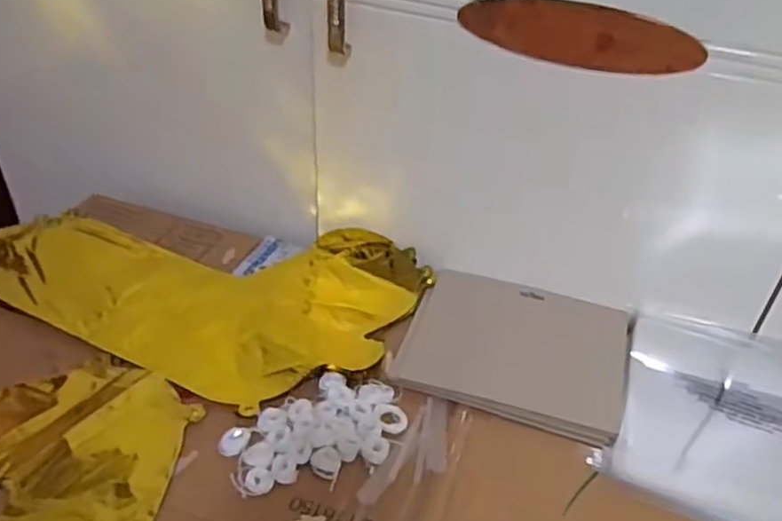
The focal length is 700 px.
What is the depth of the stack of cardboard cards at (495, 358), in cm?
65.3
